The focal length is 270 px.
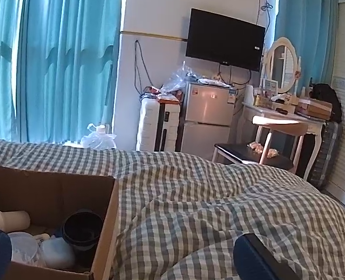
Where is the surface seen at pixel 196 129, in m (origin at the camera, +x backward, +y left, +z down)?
(-2.139, -0.186, -0.085)

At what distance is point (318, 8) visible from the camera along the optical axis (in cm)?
231.9

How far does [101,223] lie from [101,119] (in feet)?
7.224

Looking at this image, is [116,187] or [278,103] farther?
[278,103]

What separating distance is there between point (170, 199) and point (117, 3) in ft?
7.129

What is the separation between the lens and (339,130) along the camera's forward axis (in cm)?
236.2

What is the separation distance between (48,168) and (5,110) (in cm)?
176.6

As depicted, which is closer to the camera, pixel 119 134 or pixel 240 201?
pixel 240 201

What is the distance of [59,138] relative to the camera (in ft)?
7.840

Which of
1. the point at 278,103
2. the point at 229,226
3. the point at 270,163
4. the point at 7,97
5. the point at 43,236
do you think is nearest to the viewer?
the point at 43,236

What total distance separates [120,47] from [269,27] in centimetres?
146.6

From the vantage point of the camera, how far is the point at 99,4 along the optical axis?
2.143 meters

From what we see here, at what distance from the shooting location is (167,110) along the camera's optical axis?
6.540 feet

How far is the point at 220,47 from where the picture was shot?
2.292m

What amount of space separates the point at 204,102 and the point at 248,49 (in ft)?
2.499

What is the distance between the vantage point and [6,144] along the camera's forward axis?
0.690 meters

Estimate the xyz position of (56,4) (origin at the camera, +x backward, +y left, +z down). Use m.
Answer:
(-2.036, 0.970, -1.234)

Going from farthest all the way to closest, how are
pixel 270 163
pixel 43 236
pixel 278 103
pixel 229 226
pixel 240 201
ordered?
pixel 278 103 → pixel 270 163 → pixel 240 201 → pixel 229 226 → pixel 43 236

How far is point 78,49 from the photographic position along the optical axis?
2.204m

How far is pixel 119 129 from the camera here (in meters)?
2.415

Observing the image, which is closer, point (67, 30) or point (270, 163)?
point (270, 163)

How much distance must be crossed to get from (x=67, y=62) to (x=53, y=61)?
0.439ft

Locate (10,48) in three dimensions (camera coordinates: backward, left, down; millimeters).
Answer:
(-1917, 1343, -817)
